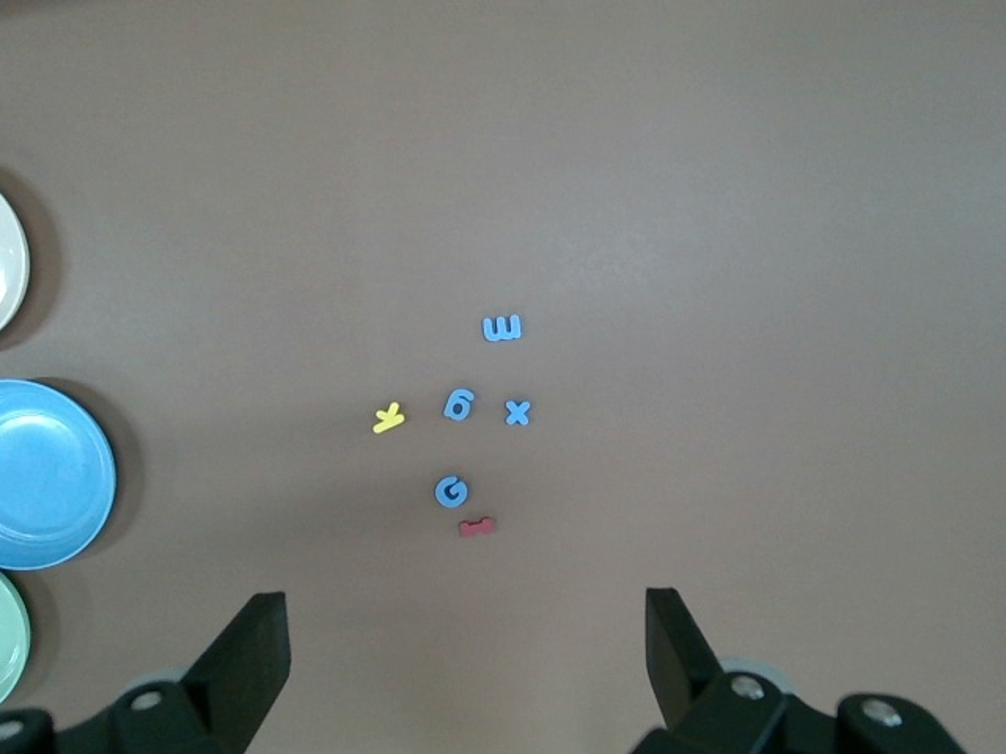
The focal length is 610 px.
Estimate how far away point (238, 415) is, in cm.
62.9
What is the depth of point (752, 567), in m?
0.639
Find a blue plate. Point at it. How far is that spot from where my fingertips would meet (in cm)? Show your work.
Where the fingertips would meet: pixel (466, 600), depth ~ 16.4 cm
Blue plate: pixel (57, 464), depth ~ 63.0 cm
Forward = object depth - fingertip depth = 63.0 - 16.4 = 46.6 cm
Right of the fingertips ~ -45.9 cm
Down from the fingertips ~ 2.9 cm
Straight-line distance = sqrt(forward**2 + right**2 + down**2) = sqrt(46.6**2 + (-45.9)**2 + 2.9**2) = 65.5 cm
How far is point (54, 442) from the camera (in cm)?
62.8
